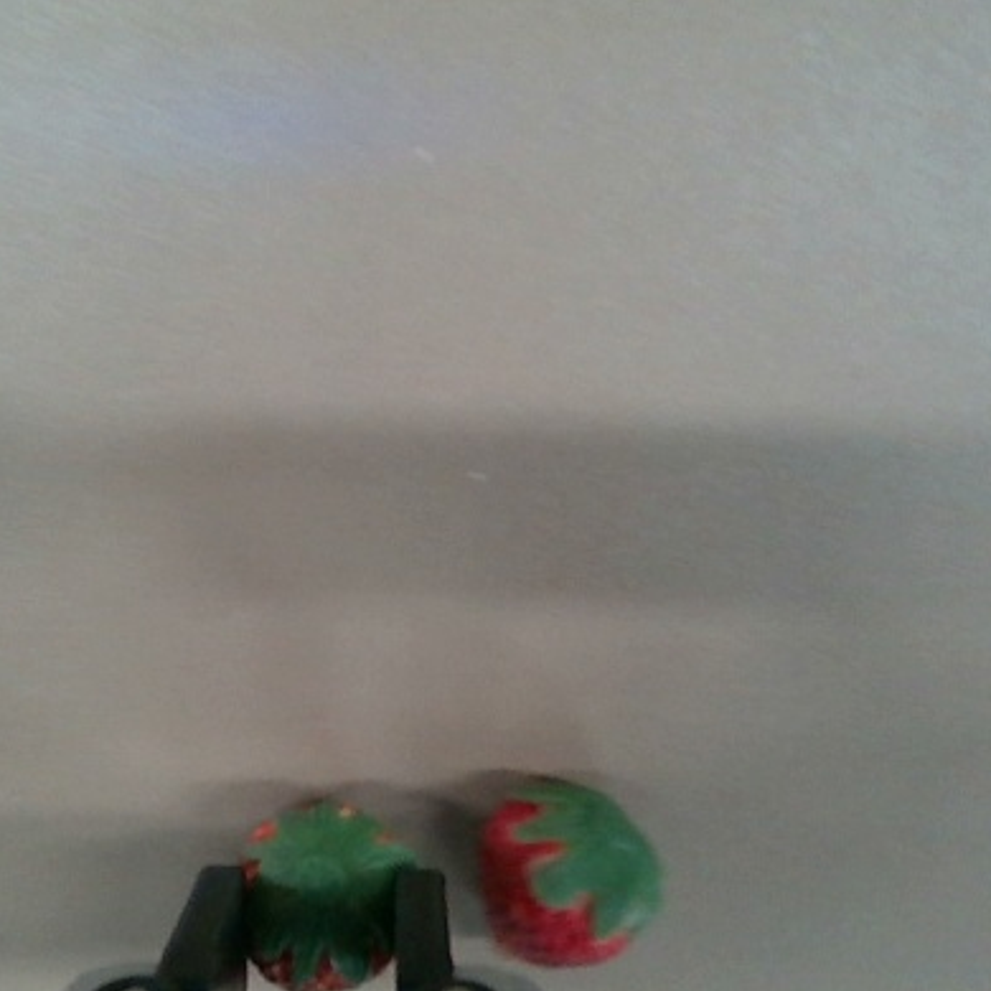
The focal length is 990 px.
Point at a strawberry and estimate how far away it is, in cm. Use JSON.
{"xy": [567, 870], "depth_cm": 16.0}
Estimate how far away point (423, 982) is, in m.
0.124
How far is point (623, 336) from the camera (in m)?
0.155
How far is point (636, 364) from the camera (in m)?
0.157
